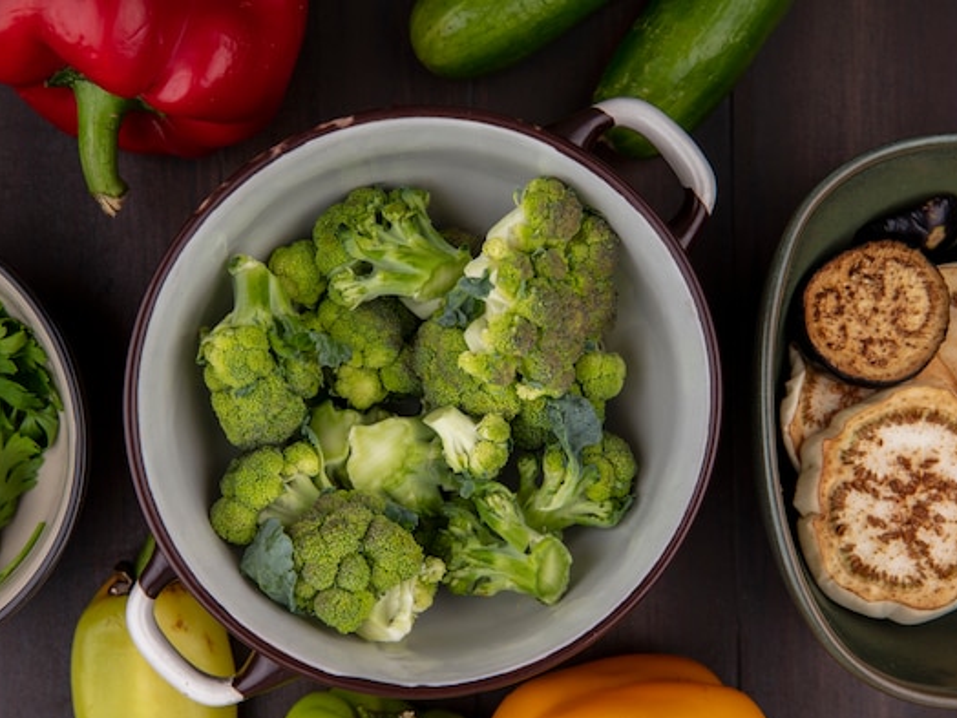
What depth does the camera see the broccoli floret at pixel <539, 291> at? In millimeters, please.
557 millimeters
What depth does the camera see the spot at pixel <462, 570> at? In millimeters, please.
587 millimeters
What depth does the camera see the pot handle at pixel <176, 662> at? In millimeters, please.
554 millimeters
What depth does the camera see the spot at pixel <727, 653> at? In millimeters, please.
678 millimeters
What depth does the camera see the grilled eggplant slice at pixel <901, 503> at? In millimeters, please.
632 millimeters
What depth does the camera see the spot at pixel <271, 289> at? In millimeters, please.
578 millimeters
